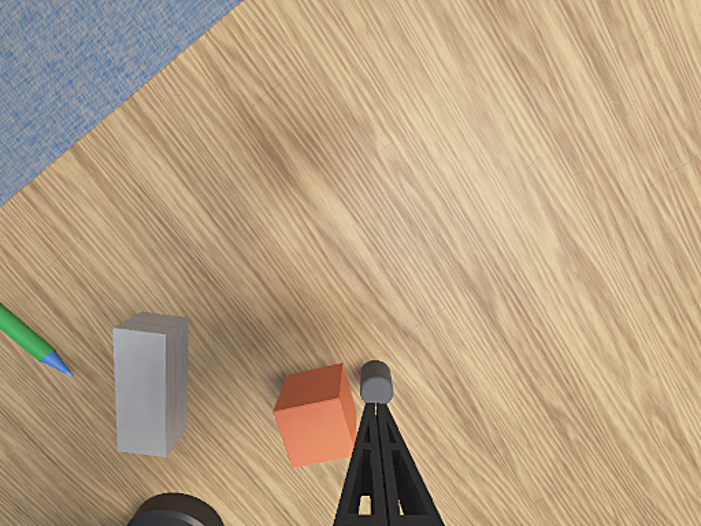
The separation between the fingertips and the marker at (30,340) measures 29.2 cm.
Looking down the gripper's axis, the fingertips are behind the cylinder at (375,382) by 8.3 cm.
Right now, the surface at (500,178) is 18.5 cm from the gripper tips.
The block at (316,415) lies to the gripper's left.
